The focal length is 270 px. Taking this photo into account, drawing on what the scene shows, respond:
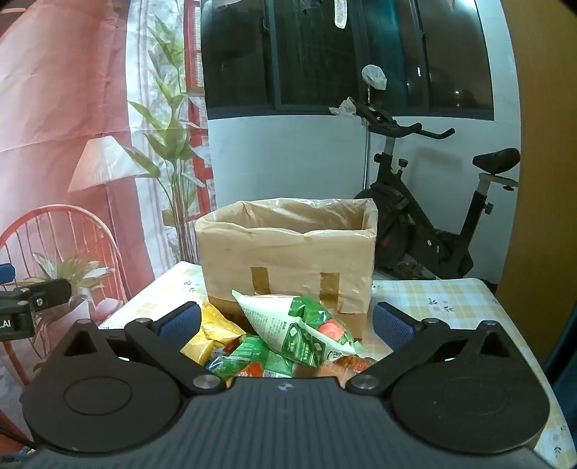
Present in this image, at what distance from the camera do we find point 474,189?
1.14 meters

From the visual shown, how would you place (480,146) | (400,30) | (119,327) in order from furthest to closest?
(400,30), (480,146), (119,327)

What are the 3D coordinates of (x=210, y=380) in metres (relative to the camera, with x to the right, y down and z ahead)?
(-0.018, 0.034, 0.057)

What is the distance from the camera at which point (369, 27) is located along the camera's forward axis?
1.52 metres

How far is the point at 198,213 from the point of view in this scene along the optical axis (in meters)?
0.94

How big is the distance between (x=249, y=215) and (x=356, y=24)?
74.35 inches

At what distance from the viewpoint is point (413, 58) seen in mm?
1339

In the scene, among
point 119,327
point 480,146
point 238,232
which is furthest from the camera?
point 480,146

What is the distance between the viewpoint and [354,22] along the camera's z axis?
148.3 centimetres

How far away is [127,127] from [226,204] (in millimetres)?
760

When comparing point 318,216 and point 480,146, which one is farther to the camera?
point 480,146

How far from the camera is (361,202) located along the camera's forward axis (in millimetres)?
524

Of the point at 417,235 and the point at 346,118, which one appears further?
the point at 346,118

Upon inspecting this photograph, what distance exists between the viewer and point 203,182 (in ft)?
3.11

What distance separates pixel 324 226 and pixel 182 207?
532 mm

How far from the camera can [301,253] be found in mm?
379

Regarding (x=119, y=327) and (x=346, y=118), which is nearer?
(x=119, y=327)

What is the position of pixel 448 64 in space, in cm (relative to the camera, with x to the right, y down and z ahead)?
(95.0, -101.9, 111.4)

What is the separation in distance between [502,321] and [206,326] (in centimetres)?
58.5

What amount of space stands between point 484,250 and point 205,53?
1.85m

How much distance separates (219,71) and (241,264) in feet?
4.36

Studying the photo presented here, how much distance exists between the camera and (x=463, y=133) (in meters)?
1.12

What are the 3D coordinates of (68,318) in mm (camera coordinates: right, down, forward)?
(-508, 186, 454)
